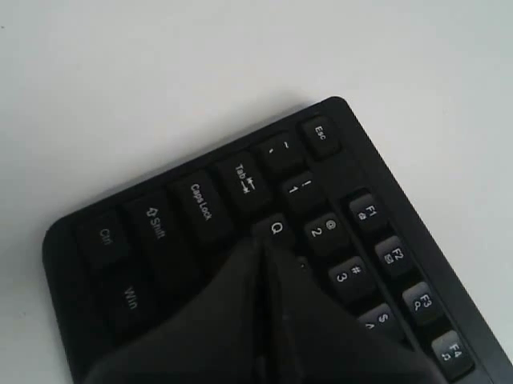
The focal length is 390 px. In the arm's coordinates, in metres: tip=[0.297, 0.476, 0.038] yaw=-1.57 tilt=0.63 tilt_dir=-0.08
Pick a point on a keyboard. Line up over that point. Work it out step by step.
Keyboard: at (305, 184)
Going straight down, the gripper lands at: (251, 286)
Offset right in the image ≈ 0.020 m
Offset up in the image ≈ 0.041 m
Image right, in the arm's axes = (cos(yaw), sin(yaw)) = (cos(-1.57), sin(-1.57)) = (0.001, -1.000)
Image up, in the arm's axes = (-sin(yaw), cos(yaw)) = (1.000, 0.001)
Move = offset right · image right + offset up · image up = 0.020 · (0.001, -1.000) + 0.041 · (1.000, 0.001) = (0.041, -0.020) m
Goal = tip + move = (0.297, 0.476) + (0.041, -0.020) = (0.338, 0.456) m
Length of the move = √(0.041² + (-0.020)²) = 0.046 m
Lined up to begin with (within 0.02 m)? 0.046 ≥ 0.02, so no
